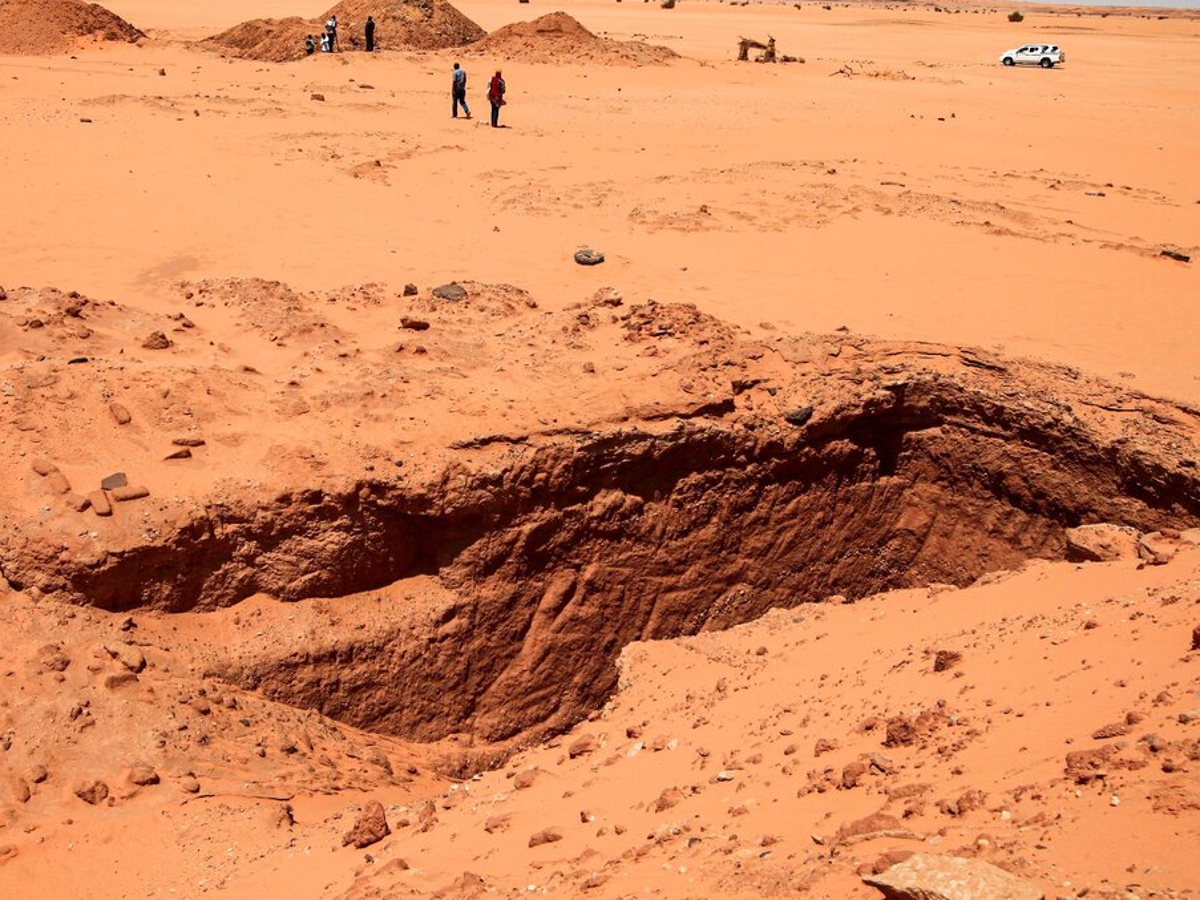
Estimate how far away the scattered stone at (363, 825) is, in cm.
439.5
